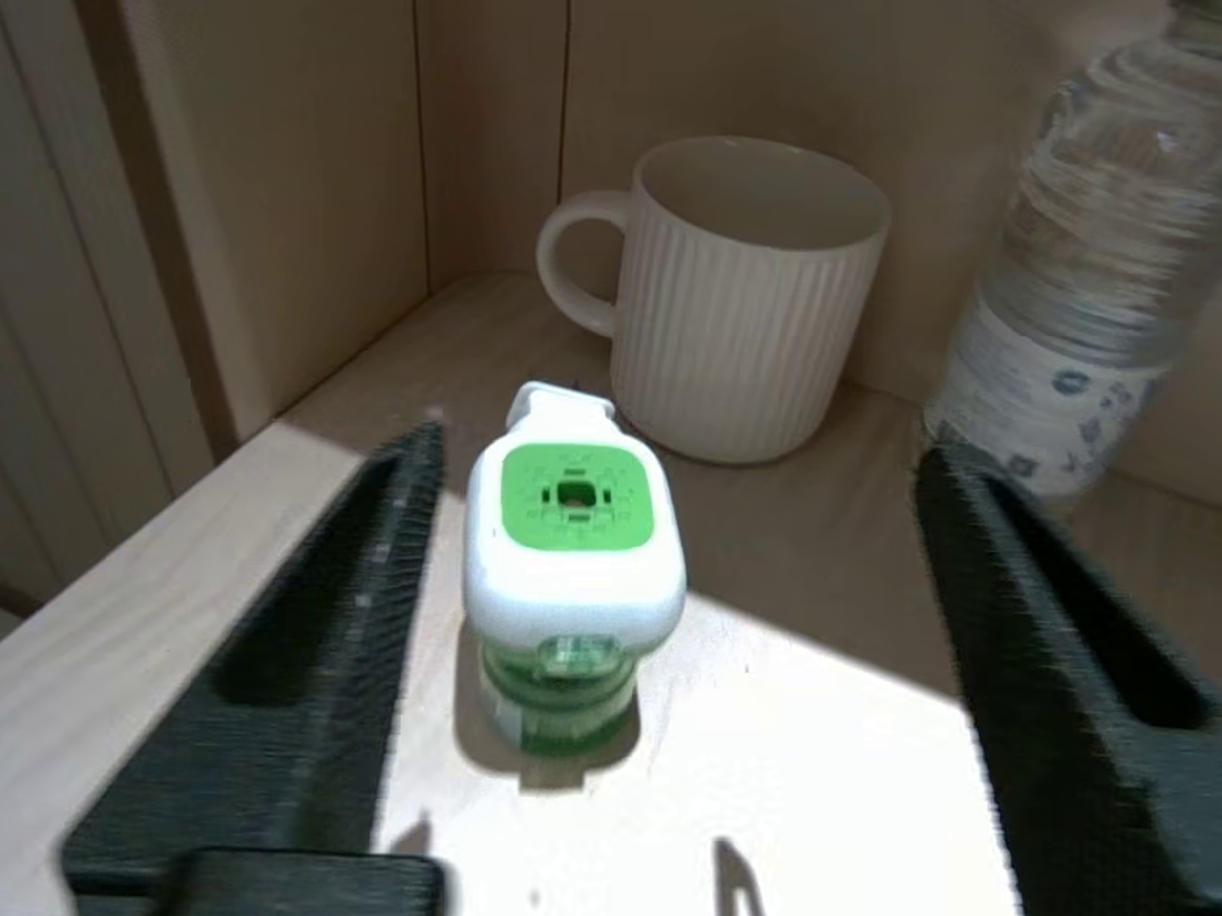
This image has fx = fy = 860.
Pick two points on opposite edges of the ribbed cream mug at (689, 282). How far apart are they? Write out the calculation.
Actual span ≈ 12.5 cm
Opposite edges: (540, 233), (851, 337)
Span in pixels = √((851 - 540)² + (337 - 233)²) = 328 px
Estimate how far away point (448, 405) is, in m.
0.342
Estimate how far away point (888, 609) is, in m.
0.292
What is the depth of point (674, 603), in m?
0.185
